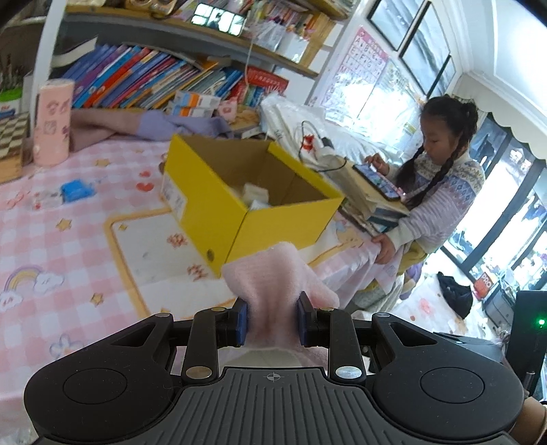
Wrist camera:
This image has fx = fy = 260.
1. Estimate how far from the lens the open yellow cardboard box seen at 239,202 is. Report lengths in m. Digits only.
0.286
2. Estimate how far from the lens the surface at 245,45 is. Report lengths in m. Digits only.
0.610
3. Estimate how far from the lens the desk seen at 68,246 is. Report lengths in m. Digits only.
0.260
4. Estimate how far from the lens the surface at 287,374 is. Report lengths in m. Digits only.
0.060
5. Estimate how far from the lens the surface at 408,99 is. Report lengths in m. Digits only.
1.987
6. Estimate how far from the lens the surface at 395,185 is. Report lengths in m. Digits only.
0.780
